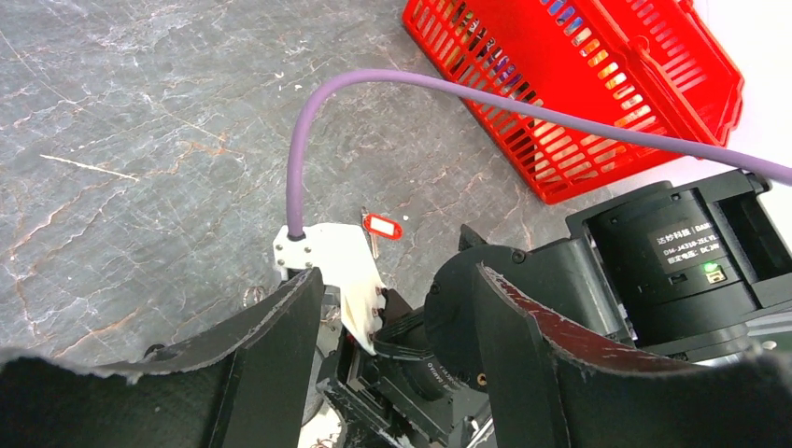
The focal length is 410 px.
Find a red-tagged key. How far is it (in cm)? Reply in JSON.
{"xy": [380, 226], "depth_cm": 46.2}
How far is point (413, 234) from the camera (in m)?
0.486
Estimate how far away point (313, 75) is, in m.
0.502
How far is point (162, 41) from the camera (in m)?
0.417
